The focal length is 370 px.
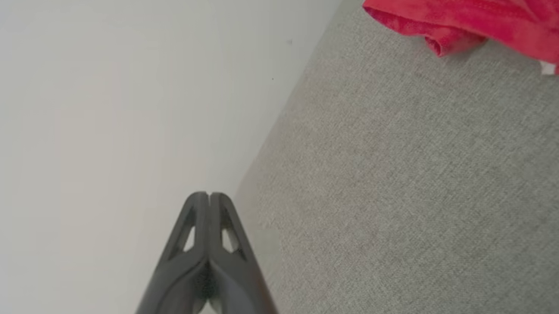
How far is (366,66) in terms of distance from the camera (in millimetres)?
286

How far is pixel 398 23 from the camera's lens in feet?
0.744

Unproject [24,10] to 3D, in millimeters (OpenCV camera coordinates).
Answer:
(-320, -187, 411)

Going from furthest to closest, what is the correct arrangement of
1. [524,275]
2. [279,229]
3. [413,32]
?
[279,229]
[413,32]
[524,275]

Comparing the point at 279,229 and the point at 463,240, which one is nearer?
the point at 463,240

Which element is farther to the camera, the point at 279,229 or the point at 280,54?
the point at 280,54

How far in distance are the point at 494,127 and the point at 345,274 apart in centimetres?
11.5

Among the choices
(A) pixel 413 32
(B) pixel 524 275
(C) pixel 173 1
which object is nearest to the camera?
(B) pixel 524 275

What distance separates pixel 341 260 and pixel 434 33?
13.9cm

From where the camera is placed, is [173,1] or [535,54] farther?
[173,1]

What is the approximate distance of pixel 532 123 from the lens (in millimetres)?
172

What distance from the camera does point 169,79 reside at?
497 mm

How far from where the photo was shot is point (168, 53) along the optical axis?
483 mm

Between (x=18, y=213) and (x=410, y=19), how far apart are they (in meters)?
0.570

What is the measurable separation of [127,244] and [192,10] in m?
0.375

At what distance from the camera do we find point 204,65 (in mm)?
503

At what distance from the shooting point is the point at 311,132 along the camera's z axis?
330mm

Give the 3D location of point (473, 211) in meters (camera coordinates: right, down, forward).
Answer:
(0.084, 0.024, 0.183)

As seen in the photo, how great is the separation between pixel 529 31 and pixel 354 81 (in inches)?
5.42

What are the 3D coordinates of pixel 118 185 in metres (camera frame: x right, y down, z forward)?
(-0.240, 0.045, 0.532)

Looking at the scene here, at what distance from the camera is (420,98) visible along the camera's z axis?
228 mm

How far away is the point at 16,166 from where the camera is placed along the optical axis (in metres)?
0.478

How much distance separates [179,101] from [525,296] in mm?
443
